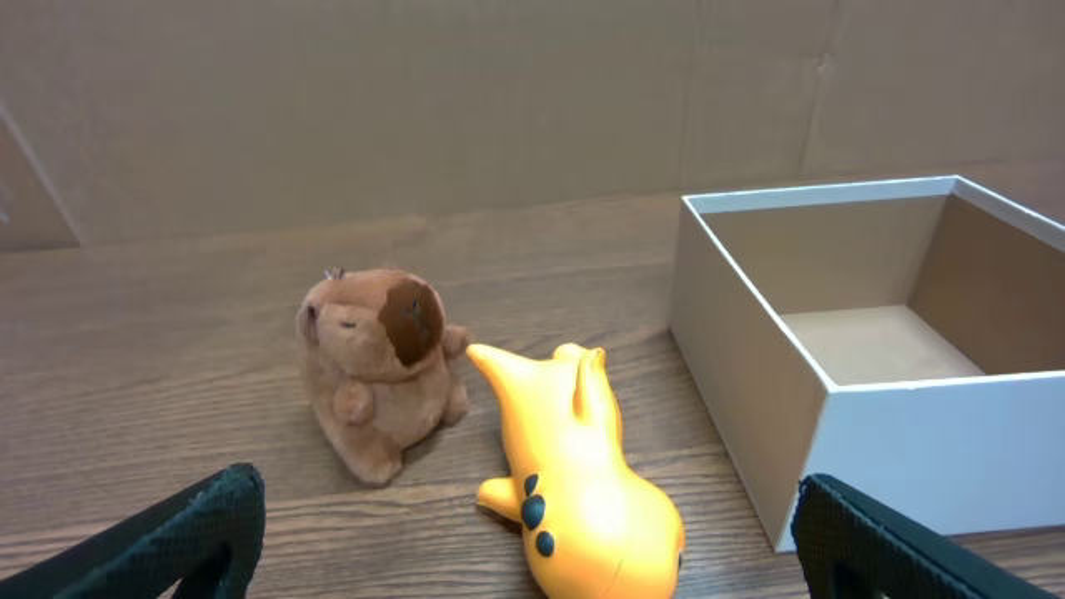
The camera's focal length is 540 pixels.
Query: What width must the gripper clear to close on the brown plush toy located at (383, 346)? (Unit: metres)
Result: 0.084 m
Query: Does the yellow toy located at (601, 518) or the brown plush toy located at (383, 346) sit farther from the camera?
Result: the brown plush toy
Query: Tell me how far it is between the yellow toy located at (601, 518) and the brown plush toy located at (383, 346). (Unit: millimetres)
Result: 128 mm
